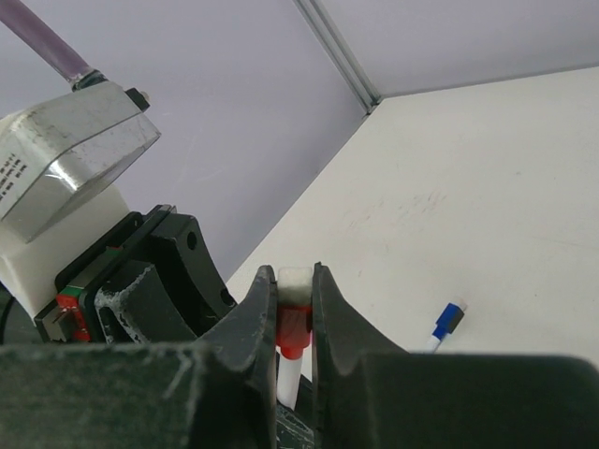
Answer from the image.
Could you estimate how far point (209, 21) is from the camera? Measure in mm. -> The z-distance from the camera to point (209, 21) is 647 mm.
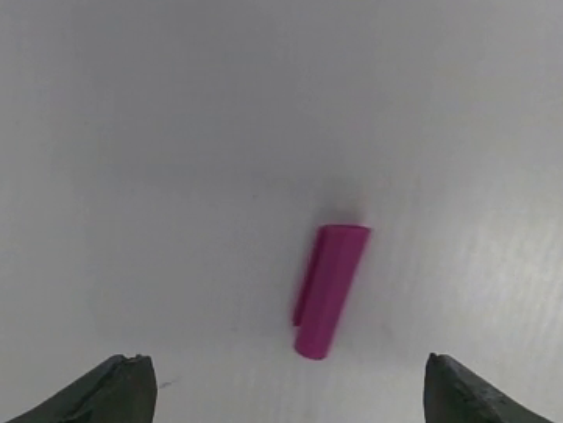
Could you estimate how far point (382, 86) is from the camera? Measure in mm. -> The z-distance from the camera to point (382, 86) is 194 mm.
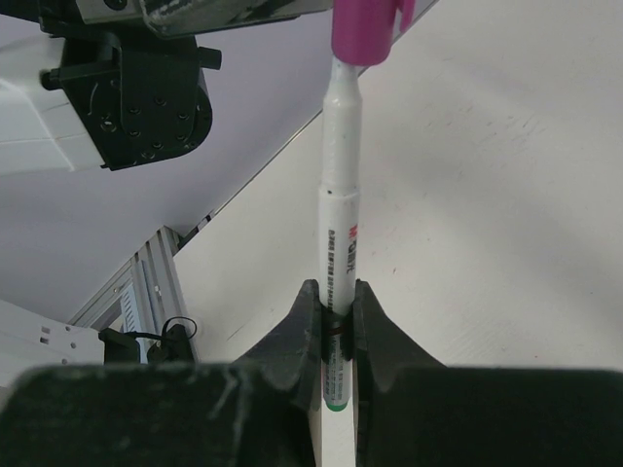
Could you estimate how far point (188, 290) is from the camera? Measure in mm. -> The z-distance from the camera to point (188, 290) is 628 mm.
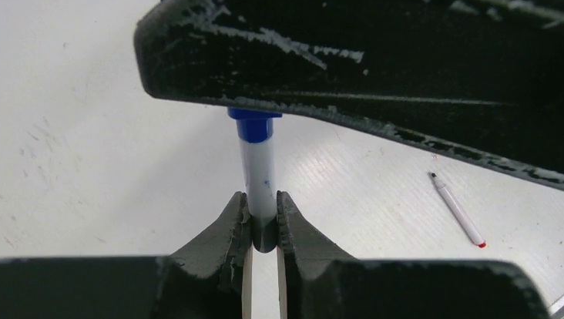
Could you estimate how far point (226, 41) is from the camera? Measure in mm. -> The z-distance from the camera to point (226, 41) is 55 mm.
